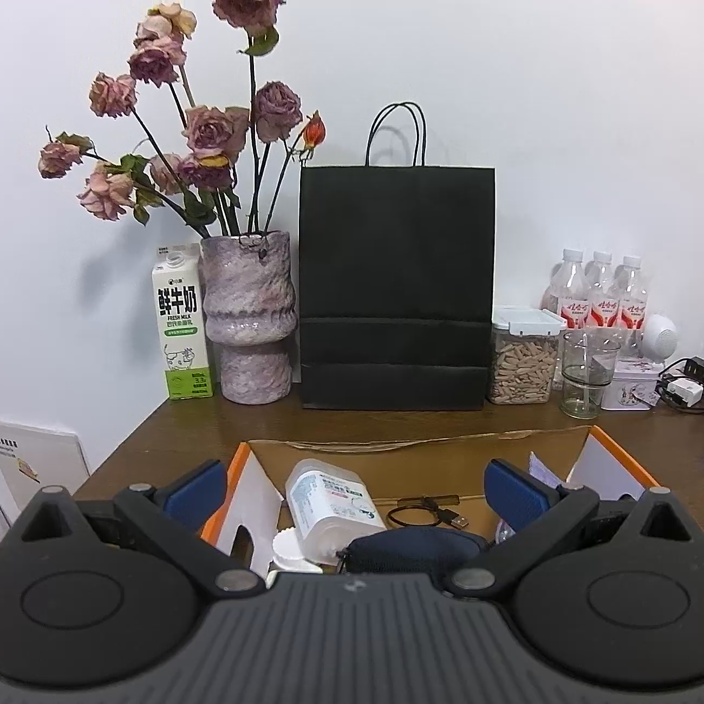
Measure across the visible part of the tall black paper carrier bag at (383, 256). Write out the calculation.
Real size ≈ 25.6 cm
Edge pixels: (299, 255), (493, 258)
Size in pixels = √((493 − 299)² + (258 − 255)²) = 194 px
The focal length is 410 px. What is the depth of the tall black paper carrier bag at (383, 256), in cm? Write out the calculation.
Distance from the camera = focal length × real size / size in pixels = 410 × 25.6 / 194 = 54.1 cm
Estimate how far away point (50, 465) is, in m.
0.816
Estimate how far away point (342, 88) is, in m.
0.536
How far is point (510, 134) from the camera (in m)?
0.543
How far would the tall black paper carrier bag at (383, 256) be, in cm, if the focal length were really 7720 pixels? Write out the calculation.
Distance from the camera = focal length × real size / size in pixels = 7720 × 25.6 / 194 = 1018.7 cm
